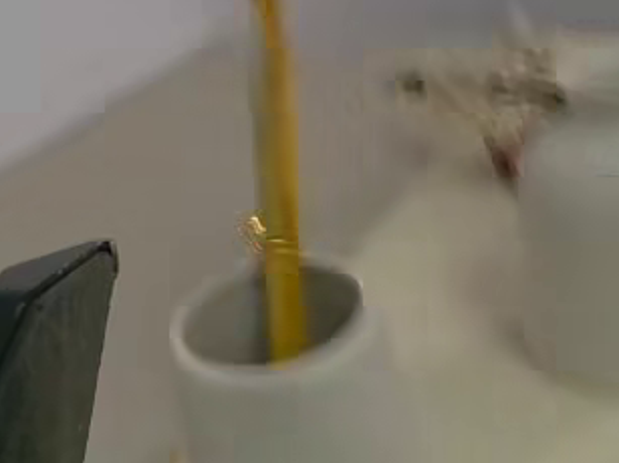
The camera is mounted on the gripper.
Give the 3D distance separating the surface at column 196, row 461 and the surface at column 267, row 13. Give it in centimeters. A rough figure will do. around 12 cm
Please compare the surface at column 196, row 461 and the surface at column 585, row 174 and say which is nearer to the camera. the surface at column 196, row 461
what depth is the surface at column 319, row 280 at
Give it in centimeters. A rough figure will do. around 23 cm
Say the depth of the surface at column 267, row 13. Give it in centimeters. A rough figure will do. around 22 cm
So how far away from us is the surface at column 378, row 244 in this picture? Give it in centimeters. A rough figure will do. around 49 cm
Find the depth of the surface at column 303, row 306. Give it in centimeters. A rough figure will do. around 23 cm
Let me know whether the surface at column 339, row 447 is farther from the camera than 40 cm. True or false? false
